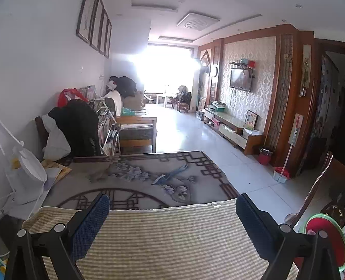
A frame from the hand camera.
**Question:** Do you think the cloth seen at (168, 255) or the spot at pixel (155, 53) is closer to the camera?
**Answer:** the cloth seen at (168, 255)

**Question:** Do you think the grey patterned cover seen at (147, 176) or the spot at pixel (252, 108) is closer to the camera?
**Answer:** the grey patterned cover seen at (147, 176)

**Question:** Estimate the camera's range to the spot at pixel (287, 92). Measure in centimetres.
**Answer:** 185.4 centimetres

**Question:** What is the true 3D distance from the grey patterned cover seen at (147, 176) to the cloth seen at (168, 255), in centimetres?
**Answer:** 32.9 centimetres

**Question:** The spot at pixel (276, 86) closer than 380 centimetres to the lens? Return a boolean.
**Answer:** true

